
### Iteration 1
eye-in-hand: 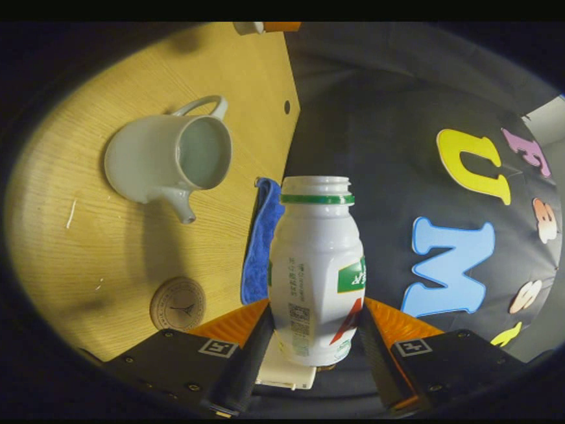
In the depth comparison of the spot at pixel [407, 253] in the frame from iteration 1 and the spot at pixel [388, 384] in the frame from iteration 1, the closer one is the spot at pixel [388, 384] in the frame from iteration 1.
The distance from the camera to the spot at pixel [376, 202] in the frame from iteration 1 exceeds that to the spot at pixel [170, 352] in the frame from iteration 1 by 41.7 cm.

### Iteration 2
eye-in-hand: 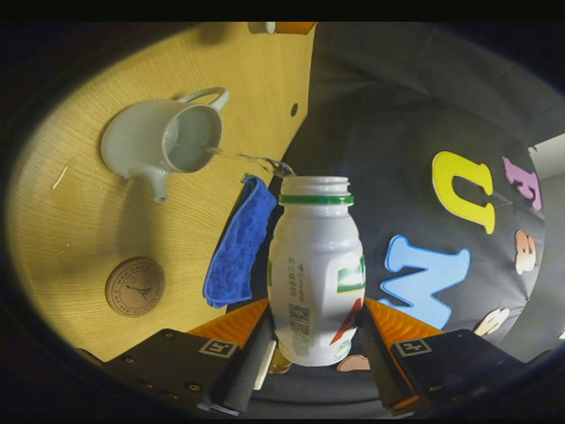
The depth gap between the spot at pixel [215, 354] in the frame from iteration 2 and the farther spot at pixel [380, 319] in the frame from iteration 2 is 3.1 cm.

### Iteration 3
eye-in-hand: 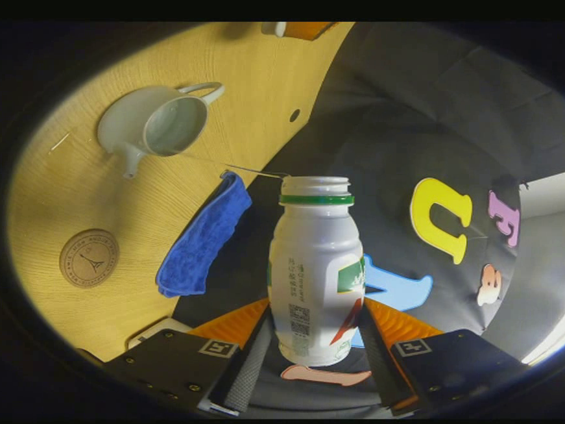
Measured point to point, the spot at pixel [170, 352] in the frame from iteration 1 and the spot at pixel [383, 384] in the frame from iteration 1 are 9.4 cm apart.
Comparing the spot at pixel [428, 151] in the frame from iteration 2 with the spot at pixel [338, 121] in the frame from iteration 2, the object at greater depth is the spot at pixel [338, 121] in the frame from iteration 2.
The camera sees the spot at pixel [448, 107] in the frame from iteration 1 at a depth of 50.8 cm.
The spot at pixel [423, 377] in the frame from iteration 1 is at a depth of 3.7 cm.
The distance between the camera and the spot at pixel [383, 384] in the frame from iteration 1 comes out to 5.4 cm.
